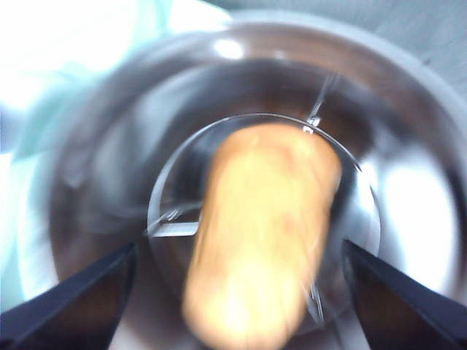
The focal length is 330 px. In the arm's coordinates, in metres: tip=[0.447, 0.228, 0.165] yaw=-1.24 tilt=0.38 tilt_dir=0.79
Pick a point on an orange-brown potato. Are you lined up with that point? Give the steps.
Orange-brown potato: pixel (259, 233)
Going straight down, the gripper lands at: (241, 252)
Offset right in the picture ≈ 0.008 m
Offset up in the picture ≈ 0.010 m
Picture right, in the arm's axes = (cos(yaw), sin(yaw)) = (cos(-1.24), sin(-1.24)) = (0.325, -0.946)
Picture up, in the arm's axes = (-sin(yaw), cos(yaw)) = (0.946, 0.325)
Move = offset right × picture right + offset up × picture up = 0.008 × (0.325, -0.946) + 0.010 × (0.946, 0.325) = (0.012, -0.004) m
Goal = tip + move = (0.447, 0.228) + (0.012, -0.004) = (0.459, 0.224) m
Distance to move = √(0.012² + (-0.004)²) = 0.013 m
Lined up (within 0.02 m)? 0.013 < 0.02, so yes
